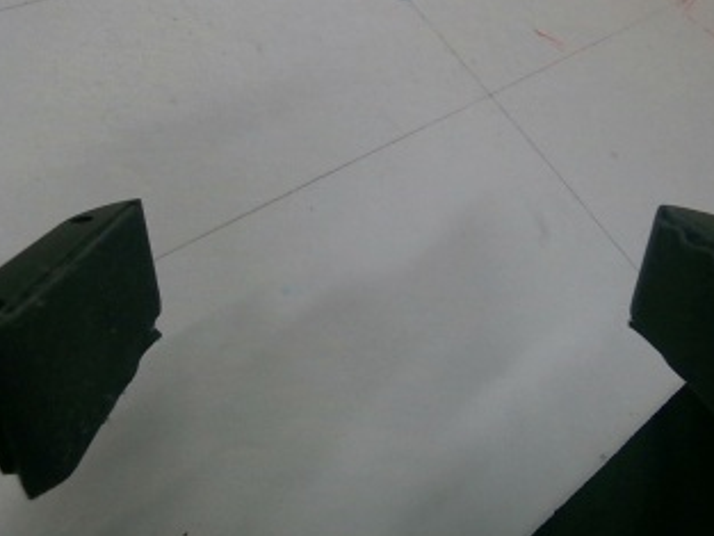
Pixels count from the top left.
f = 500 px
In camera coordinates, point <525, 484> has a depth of 12 centimetres.
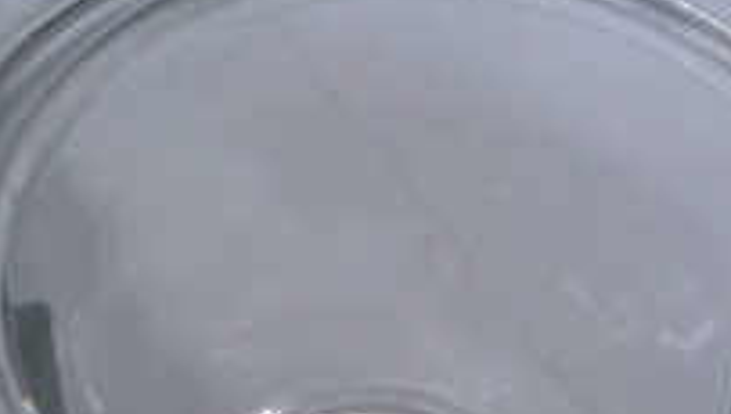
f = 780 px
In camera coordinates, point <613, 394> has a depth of 20 centimetres.
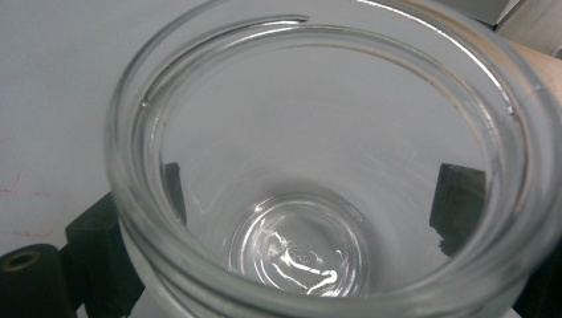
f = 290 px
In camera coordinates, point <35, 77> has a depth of 21 centimetres.
